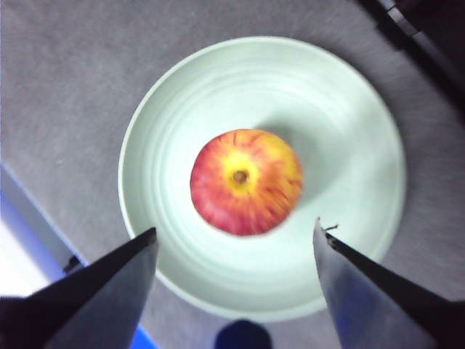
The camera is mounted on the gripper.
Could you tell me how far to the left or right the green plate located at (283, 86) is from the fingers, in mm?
33 to the right
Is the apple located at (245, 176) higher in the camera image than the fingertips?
yes
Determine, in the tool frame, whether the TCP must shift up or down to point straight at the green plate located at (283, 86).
up
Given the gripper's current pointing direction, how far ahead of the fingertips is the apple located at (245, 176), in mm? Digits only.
58
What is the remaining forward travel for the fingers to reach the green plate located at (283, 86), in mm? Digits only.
127
